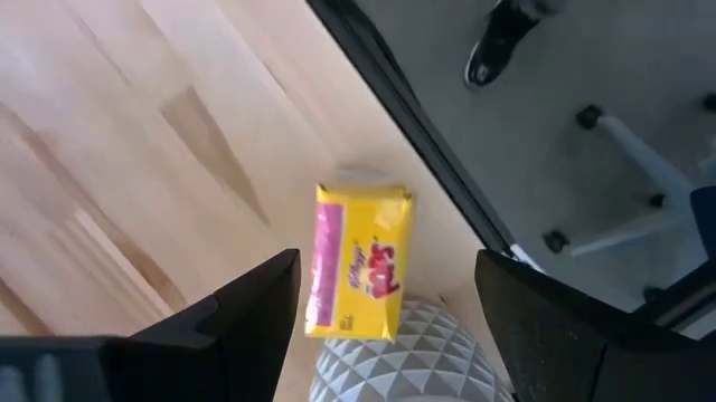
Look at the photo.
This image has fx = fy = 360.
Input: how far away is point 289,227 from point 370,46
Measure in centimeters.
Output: 14.9 centimeters
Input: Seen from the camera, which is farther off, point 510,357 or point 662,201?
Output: point 662,201
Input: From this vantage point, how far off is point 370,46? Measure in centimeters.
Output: 26.5 centimeters
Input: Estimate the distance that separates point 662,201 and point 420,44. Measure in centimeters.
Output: 23.1 centimeters
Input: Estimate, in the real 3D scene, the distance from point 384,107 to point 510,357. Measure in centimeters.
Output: 21.7 centimeters
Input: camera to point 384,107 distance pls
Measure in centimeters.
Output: 27.4 centimeters
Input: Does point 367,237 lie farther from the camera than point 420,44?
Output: no
